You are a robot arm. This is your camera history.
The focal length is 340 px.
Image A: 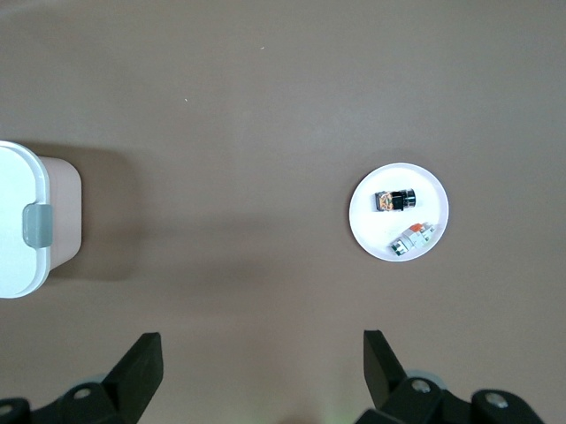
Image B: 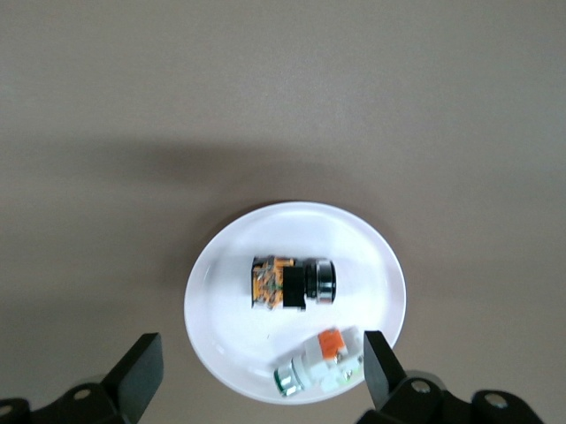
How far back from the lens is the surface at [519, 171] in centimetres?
28.7
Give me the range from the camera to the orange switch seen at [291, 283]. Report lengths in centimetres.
26.8
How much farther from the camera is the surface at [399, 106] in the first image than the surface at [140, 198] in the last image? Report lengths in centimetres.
34.8
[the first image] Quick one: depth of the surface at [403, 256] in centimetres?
63.8
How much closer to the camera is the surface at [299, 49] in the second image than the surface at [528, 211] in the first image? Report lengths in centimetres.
39.1
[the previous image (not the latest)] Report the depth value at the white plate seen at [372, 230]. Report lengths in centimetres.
64.8
